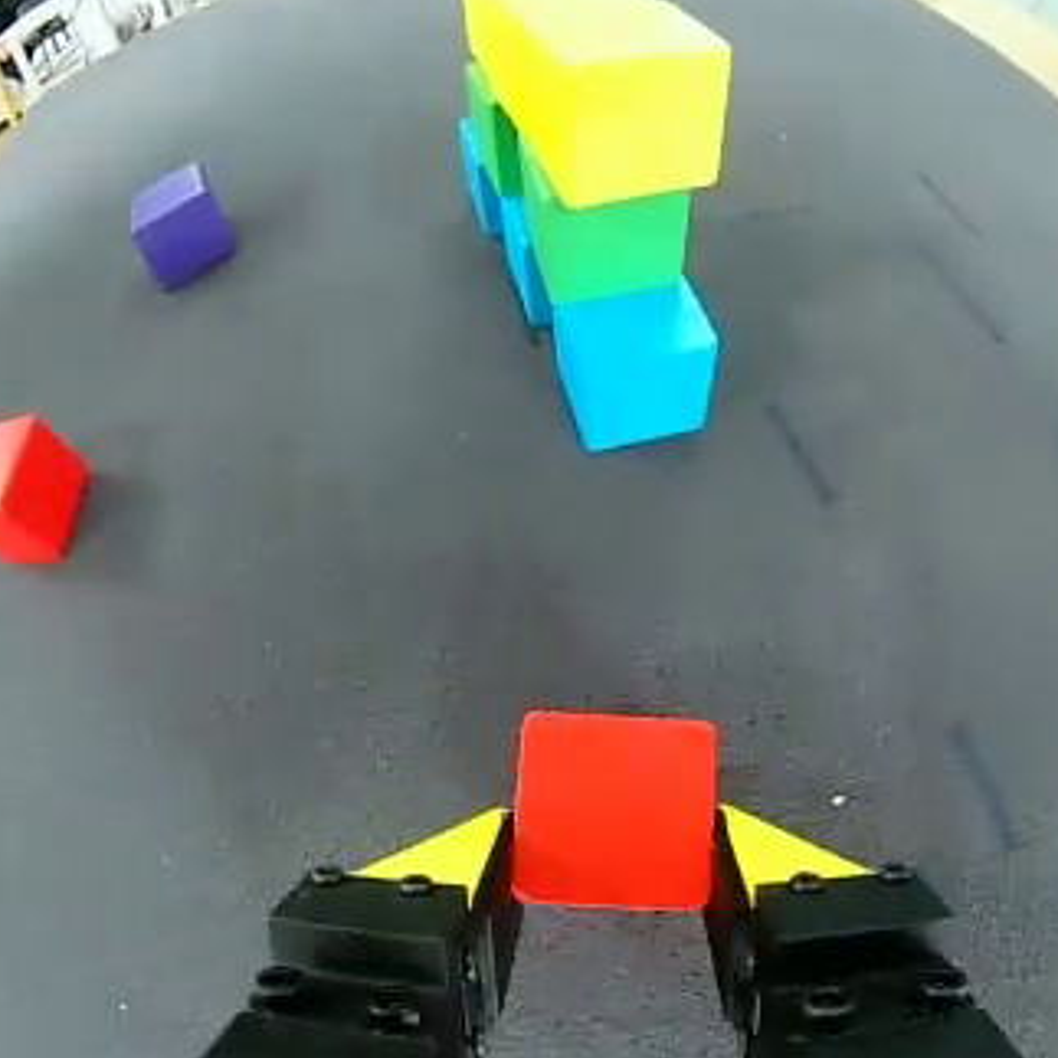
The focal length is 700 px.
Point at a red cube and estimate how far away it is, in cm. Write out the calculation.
Position in the image: (610, 787)
Opposite edges: (516, 806), (716, 817)
Span in the image = √((716 − 516)² + (817 − 806)²) = 200 px
Real span ≈ 2.9 cm
Distance = focal length × real span ÷ span in the image = 700 × 2.9 ÷ 200 = 10.2 cm
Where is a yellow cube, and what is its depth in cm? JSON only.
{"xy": [610, 80], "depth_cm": 9.0}
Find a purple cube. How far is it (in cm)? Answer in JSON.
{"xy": [175, 214], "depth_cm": 16.9}
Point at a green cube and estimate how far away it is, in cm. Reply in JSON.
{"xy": [620, 247], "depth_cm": 12.9}
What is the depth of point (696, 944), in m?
0.116
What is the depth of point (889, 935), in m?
0.064
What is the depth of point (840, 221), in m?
0.203
